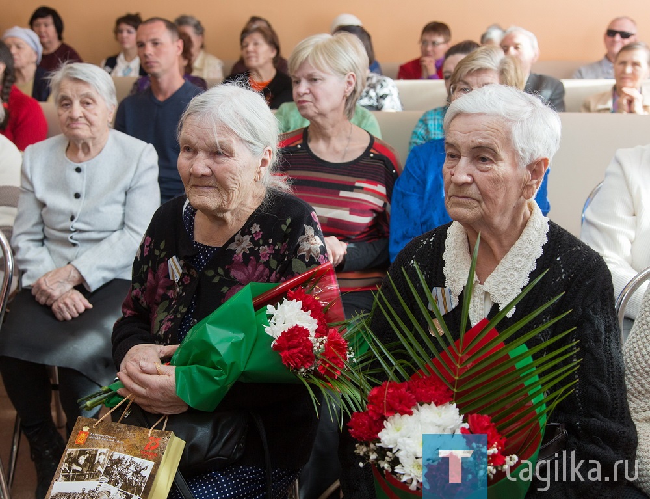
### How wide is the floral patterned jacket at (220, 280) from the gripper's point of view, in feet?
1.7

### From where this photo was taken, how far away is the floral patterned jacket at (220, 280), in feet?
6.1

